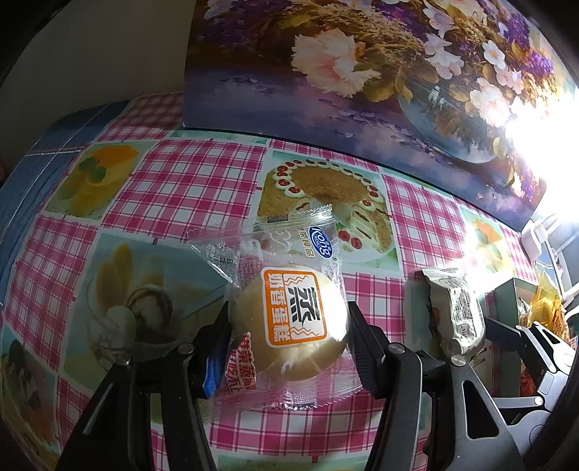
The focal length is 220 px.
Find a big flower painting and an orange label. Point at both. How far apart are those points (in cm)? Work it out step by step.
Big flower painting: at (433, 90), depth: about 15.4 cm
Orange label: at (294, 319), depth: about 8.2 cm
Difference in the image plane: about 24.6 cm
Depth difference = 15.4 - 8.2 = 7.2 cm
Total distance = sqrt(difference in the image plane^2 + depth difference^2) = sqrt(24.6^2 + 7.2^2) = 25.6 cm
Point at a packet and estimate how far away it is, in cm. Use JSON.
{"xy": [290, 358], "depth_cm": 7.8}
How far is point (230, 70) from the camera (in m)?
0.165
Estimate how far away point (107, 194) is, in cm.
15.0
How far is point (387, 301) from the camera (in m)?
0.145
